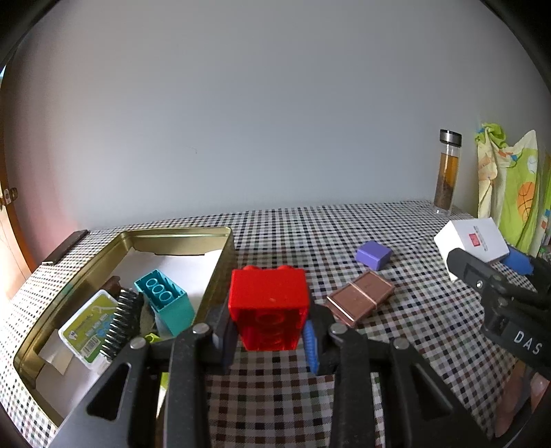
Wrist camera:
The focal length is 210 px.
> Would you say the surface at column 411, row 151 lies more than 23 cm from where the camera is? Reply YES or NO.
YES
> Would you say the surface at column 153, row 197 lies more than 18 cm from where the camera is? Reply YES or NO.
YES
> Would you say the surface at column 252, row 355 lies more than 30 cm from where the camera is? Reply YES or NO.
NO
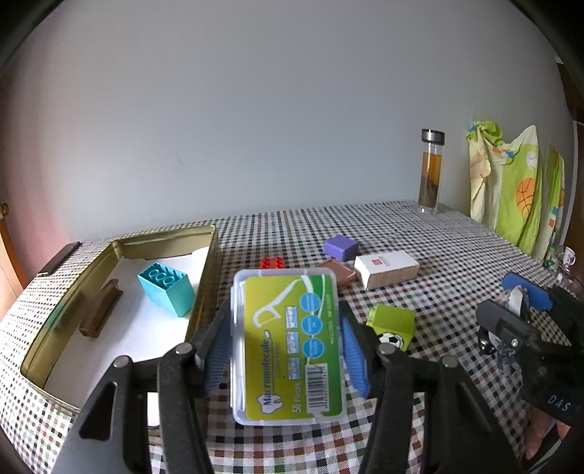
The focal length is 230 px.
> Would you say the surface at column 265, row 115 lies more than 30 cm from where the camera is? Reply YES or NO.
YES
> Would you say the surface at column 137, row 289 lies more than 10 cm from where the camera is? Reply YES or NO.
YES
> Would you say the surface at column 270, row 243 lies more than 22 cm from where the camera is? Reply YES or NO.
YES
